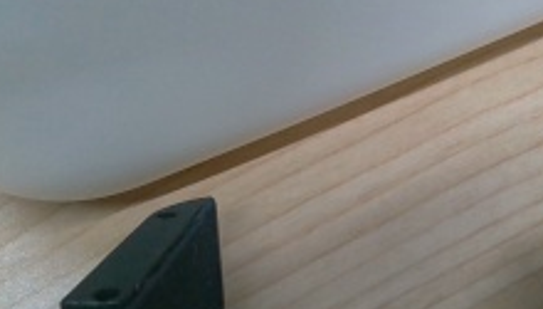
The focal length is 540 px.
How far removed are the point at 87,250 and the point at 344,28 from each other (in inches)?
2.71

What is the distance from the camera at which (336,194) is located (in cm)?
11.8

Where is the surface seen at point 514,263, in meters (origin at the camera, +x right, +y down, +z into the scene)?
(0.050, 0.022, 0.104)

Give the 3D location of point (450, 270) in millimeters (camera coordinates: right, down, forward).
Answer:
(37, 24, 105)

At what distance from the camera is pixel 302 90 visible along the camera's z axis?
10.9cm

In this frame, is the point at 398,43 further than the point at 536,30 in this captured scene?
No

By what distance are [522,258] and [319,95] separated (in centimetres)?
5.4

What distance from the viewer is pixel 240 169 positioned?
124 mm

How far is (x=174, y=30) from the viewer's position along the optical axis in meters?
0.089

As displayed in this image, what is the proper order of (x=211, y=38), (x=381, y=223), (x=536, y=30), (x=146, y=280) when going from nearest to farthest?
(x=146, y=280)
(x=211, y=38)
(x=381, y=223)
(x=536, y=30)

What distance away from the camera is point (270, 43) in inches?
3.83

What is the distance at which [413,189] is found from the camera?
116 millimetres

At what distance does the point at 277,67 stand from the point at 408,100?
42 millimetres

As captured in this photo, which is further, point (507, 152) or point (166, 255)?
point (507, 152)

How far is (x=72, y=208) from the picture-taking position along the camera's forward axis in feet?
0.400

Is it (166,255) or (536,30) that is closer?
(166,255)

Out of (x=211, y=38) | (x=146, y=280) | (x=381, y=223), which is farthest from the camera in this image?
(x=381, y=223)

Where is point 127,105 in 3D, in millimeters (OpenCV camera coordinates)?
(-24, -8, 96)

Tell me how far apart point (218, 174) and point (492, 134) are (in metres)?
0.064

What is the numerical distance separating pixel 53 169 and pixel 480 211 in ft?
0.276

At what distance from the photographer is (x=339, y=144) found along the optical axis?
0.124m

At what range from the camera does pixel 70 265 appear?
114 millimetres

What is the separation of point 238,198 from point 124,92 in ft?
0.120
